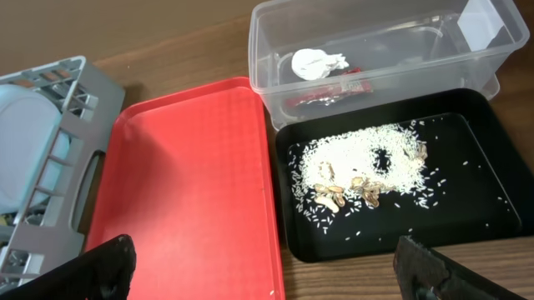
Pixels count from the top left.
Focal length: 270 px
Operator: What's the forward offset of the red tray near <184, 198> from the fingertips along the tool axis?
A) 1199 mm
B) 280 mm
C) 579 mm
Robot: B)
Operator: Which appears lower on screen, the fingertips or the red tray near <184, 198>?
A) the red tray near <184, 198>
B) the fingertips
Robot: B)
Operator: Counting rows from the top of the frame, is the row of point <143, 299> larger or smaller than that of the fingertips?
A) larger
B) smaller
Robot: A)
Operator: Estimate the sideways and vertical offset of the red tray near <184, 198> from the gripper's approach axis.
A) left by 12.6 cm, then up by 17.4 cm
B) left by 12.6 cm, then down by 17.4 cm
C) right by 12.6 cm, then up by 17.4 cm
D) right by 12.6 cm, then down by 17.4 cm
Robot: B)
